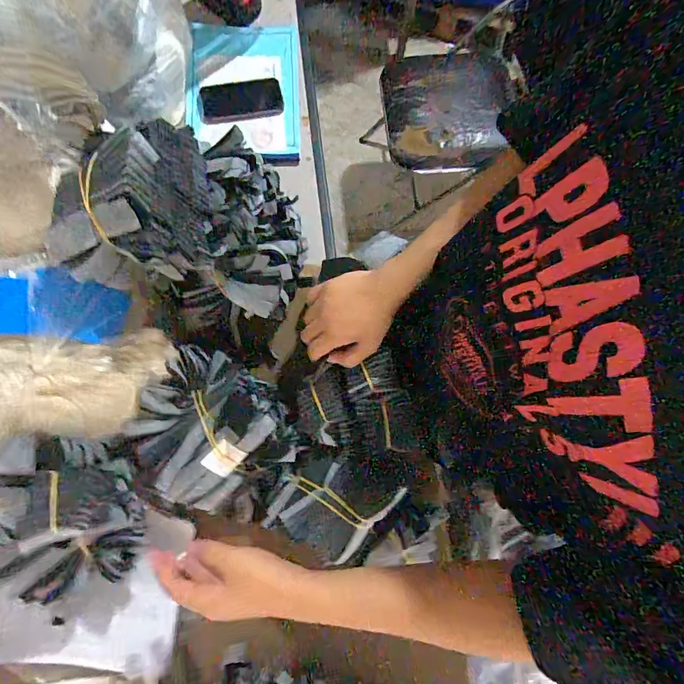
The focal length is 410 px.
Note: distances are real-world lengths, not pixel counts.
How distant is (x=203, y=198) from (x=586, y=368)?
47.4 cm

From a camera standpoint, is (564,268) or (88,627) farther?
(88,627)

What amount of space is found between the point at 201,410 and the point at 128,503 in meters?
0.149

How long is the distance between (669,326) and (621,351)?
2.5 cm

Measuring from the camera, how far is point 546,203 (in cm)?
29.0

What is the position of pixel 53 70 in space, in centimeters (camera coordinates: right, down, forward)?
(-35.6, -33.5, 51.1)

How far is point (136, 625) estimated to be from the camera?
0.592 m

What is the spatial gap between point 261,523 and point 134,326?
30.9cm

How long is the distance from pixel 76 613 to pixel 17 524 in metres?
0.229

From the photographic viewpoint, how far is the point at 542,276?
0.955ft

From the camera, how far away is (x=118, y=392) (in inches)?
21.00

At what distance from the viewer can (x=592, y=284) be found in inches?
10.03

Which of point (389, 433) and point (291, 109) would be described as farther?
point (291, 109)

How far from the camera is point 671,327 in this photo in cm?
22.0

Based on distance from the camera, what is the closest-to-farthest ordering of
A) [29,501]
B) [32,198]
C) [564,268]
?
[564,268] < [29,501] < [32,198]

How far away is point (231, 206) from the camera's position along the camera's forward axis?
0.561m

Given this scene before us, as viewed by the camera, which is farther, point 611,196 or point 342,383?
point 342,383

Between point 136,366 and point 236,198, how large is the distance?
265 millimetres

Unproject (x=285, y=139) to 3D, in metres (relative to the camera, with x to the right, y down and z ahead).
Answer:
(-0.106, -0.383, 0.783)

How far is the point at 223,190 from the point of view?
0.566 m

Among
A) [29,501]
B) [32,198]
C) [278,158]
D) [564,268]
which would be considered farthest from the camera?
[278,158]

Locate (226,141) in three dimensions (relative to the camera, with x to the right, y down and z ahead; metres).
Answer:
(-0.165, -0.287, 0.591)

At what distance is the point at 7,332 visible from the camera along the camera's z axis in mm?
495
